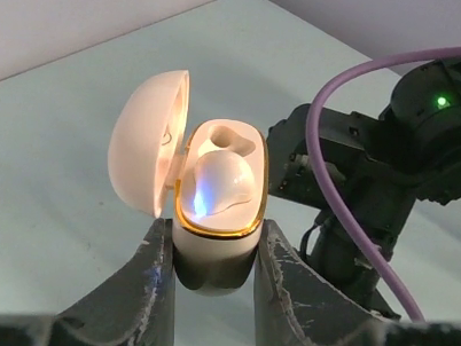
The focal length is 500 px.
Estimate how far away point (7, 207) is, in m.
0.522
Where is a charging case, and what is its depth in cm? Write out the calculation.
Location: (208, 166)
Edge pixels: (135, 91), (252, 251)
Apparent span = √((252 − 135)² + (251 − 91)²) = 198 px
True span ≈ 4.9 cm
Distance = focal length × true span ÷ apparent span = 500 × 4.9 ÷ 198 = 12.4 cm
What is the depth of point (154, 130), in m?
0.114
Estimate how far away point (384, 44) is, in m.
0.929
